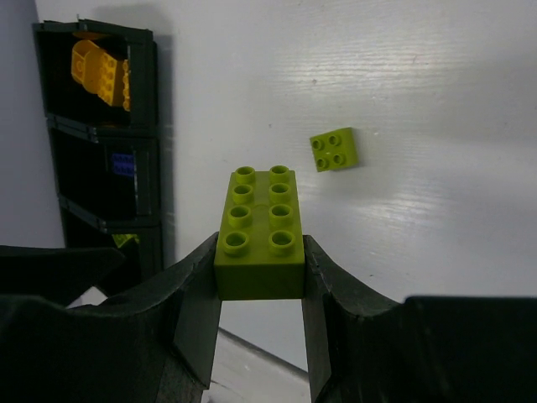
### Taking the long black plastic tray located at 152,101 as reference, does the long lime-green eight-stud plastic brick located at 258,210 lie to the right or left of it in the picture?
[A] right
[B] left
A

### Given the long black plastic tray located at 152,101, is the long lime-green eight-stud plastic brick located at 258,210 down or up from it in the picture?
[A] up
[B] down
B

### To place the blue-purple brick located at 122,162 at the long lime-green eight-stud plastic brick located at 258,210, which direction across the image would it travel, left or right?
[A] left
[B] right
B

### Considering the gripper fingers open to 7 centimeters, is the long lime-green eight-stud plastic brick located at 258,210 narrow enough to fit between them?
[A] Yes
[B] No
A

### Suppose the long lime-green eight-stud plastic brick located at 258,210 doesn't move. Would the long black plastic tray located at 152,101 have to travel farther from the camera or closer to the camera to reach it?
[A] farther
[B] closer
B

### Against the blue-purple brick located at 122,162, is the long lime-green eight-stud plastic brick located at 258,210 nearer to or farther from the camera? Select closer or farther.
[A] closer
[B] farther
A

